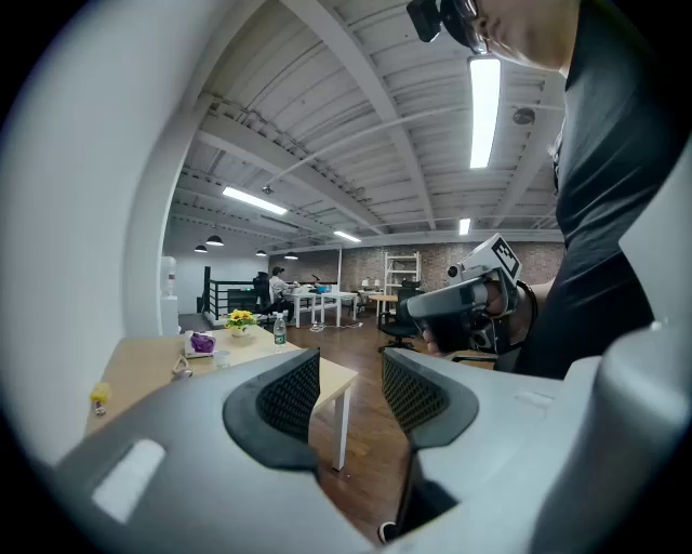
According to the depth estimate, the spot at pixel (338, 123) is 1.52m from the camera.
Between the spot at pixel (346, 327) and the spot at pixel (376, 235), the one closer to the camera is the spot at pixel (346, 327).
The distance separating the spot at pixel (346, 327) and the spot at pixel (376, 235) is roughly 3.07m.
